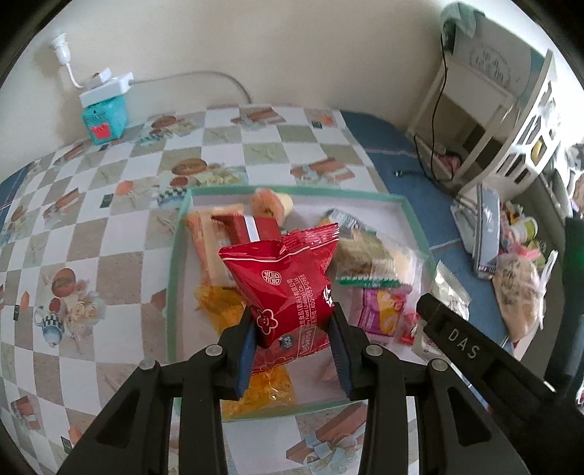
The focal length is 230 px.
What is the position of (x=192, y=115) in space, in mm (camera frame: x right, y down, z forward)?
(-195, -268, 354)

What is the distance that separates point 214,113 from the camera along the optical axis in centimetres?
36.3

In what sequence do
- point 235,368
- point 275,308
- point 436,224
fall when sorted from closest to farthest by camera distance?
point 235,368
point 275,308
point 436,224

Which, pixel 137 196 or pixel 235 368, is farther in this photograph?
pixel 137 196

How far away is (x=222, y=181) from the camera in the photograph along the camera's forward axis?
0.281 metres

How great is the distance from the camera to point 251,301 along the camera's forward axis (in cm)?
9.8

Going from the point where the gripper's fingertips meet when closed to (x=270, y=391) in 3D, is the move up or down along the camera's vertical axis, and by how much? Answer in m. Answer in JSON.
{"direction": "down", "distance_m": 0.067}

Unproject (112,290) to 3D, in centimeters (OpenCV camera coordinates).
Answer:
(-19.5, 4.3, 18.4)

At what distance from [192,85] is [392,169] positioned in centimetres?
43.2

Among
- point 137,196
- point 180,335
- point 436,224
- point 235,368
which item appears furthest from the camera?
point 436,224

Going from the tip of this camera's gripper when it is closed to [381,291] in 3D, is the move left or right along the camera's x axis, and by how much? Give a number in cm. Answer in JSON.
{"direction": "right", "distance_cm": 7.7}

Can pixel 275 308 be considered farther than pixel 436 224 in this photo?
No

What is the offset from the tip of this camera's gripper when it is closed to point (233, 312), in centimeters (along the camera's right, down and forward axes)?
(-4.4, 1.2, 3.3)

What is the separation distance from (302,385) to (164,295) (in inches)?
6.26

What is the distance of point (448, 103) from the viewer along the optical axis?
1.434 feet

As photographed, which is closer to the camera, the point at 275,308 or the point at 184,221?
the point at 275,308

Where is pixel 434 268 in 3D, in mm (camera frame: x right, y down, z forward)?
(180, 22, 240)

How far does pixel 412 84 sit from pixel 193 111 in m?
0.543

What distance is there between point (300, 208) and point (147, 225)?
193 millimetres

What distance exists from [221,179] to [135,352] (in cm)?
23.6

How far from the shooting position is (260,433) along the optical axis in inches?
5.91

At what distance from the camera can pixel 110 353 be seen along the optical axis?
0.153 metres

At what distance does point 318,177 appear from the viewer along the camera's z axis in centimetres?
31.6

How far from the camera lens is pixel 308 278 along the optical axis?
104 millimetres

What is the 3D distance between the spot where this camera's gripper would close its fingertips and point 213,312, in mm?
83

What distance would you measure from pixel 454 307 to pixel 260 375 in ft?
0.546

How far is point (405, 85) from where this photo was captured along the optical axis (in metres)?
0.409
